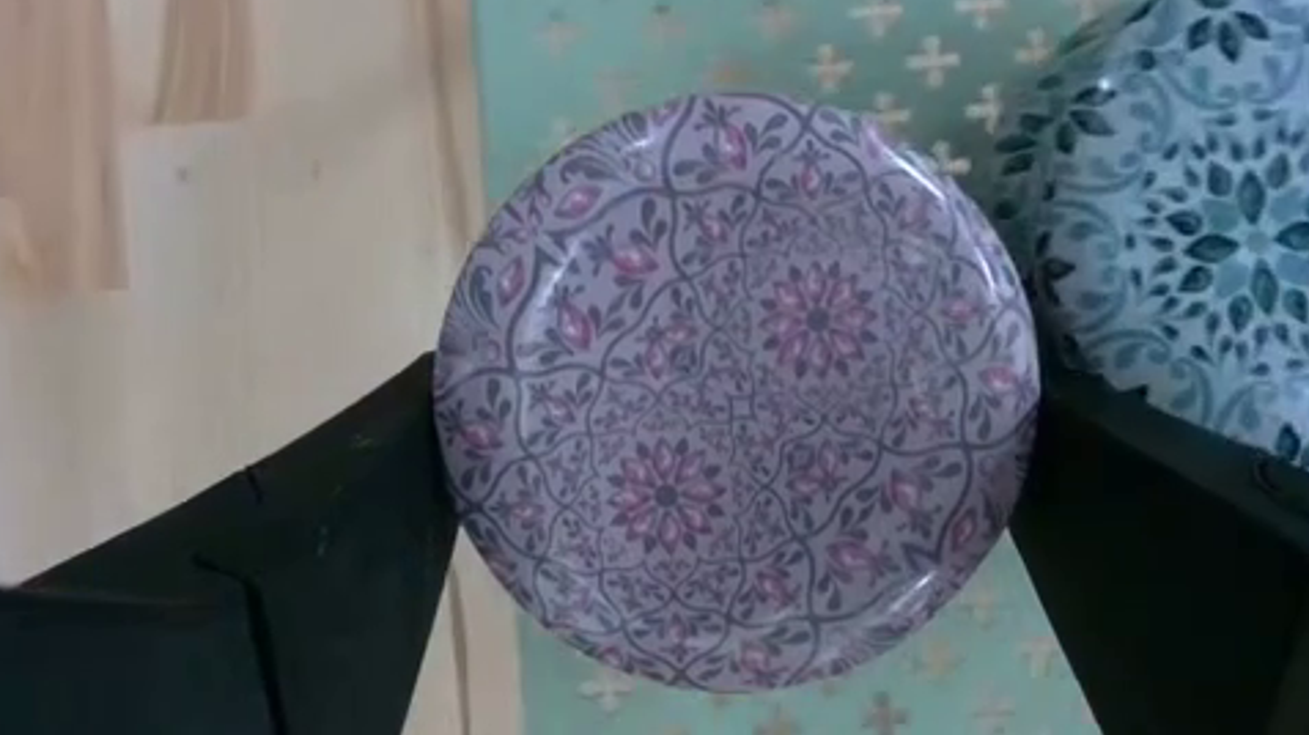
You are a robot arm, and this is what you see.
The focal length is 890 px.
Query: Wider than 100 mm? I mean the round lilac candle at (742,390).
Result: no
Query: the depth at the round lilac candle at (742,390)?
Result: 89 mm
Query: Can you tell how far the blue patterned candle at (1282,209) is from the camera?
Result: 88 mm
